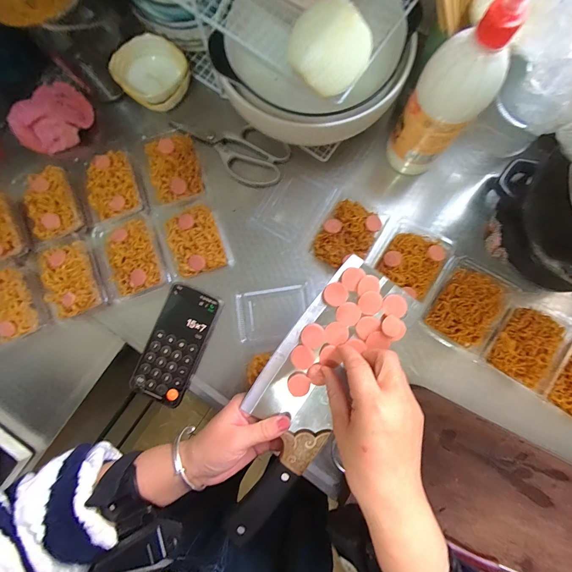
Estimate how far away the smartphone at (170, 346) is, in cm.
42.8
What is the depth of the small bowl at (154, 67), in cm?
44.5
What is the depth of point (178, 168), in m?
0.44
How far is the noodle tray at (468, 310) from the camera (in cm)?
41.4
